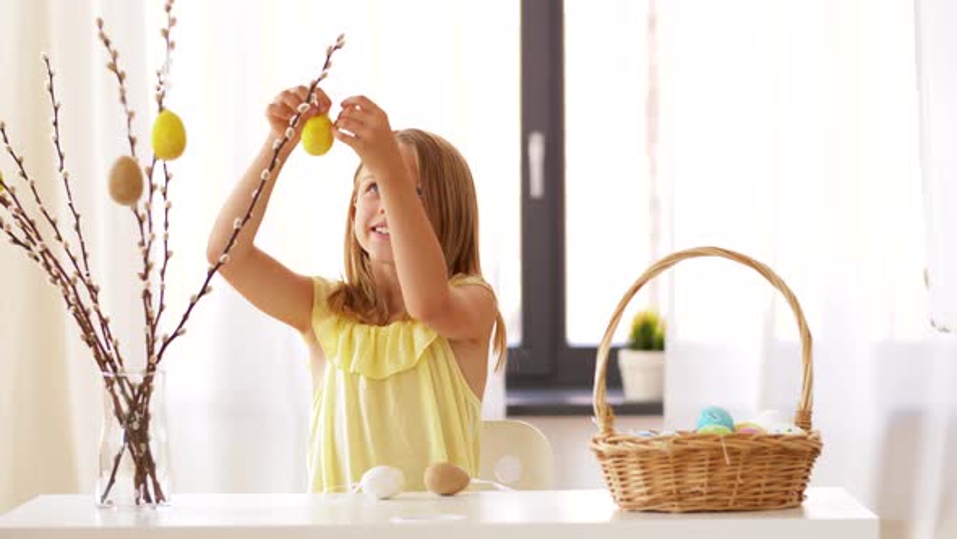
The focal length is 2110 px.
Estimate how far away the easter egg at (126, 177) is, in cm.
259.5
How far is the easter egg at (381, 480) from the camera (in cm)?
284.9
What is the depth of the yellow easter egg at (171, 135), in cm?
264.5
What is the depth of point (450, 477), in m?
2.868
